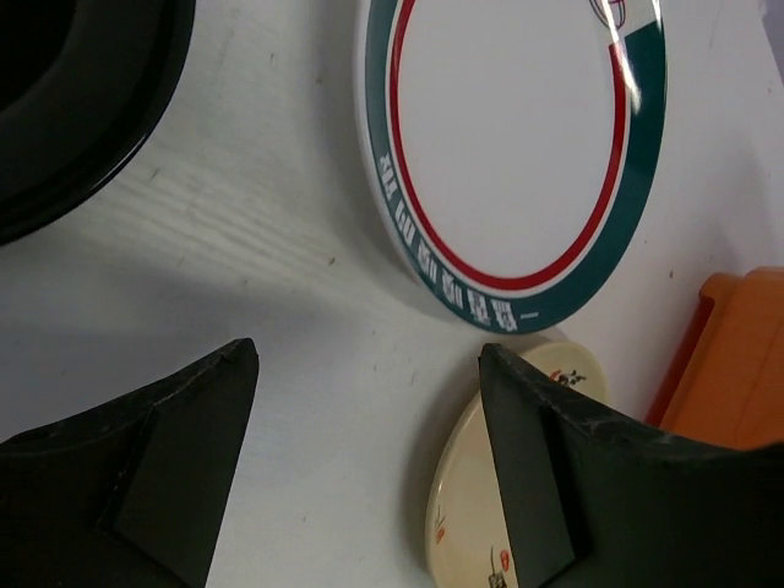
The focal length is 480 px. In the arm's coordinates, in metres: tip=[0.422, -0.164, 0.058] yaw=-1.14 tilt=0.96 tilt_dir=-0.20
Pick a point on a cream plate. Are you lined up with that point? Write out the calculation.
Cream plate: at (469, 554)
Where the gripper would land if lowered vertically: (305, 331)
Offset right in the picture ≈ 0.094 m
Offset up in the picture ≈ -0.136 m
Picture right, in the arm's axes = (cos(yaw), sin(yaw)) = (cos(-1.14), sin(-1.14)) = (0.418, -0.909)
Picture up, in the arm's axes = (-sin(yaw), cos(yaw)) = (0.909, 0.418)
Move = offset right * picture right + offset up * picture up = 0.094 * (0.418, -0.909) + (-0.136) * (0.909, 0.418) = (-0.084, -0.142) m
New position = tip + move = (0.422, -0.164) + (-0.084, -0.142) = (0.338, -0.306) m
Distance to move = sqrt((-0.084)^2 + (-0.142)^2) = 0.165 m
Lined up (within 0.02 m)? 0.165 >= 0.02, so no
